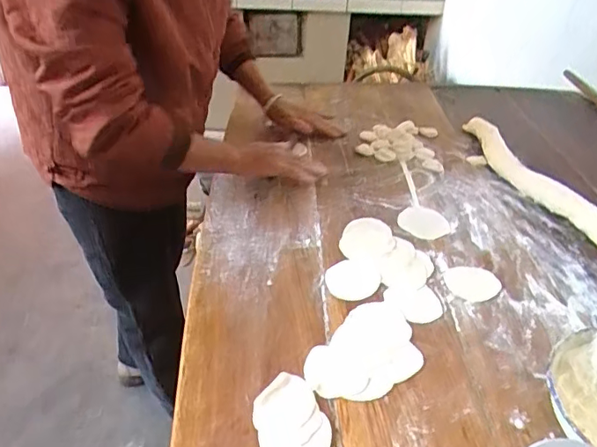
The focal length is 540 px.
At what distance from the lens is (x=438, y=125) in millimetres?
1153

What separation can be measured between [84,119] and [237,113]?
0.375m

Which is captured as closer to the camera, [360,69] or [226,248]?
[226,248]

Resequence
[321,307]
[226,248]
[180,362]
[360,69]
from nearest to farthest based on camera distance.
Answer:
1. [180,362]
2. [321,307]
3. [226,248]
4. [360,69]

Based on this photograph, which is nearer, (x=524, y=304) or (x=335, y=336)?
(x=335, y=336)

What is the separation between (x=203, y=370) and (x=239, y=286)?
0.140 metres

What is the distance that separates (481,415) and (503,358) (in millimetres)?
94

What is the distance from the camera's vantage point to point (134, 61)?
0.751 meters

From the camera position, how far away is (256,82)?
127.5cm

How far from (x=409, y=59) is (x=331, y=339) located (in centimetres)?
211.4

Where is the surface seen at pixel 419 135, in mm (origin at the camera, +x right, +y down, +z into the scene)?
(250, -181, 1106)

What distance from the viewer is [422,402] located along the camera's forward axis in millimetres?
577

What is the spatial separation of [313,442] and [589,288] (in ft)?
1.529

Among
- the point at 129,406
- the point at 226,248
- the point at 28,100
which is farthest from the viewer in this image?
the point at 129,406

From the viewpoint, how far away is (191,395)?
0.583 meters

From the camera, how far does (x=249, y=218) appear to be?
33.17 inches

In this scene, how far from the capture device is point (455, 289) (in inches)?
28.63

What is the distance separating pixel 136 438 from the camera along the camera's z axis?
1.343 meters

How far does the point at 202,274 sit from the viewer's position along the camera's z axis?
2.438 feet

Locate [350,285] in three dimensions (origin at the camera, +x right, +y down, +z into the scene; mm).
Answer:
(70, 83, 720)

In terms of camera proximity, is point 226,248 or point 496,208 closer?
point 226,248

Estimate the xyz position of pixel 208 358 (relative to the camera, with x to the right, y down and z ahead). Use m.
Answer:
(-0.104, 0.156, 0.618)
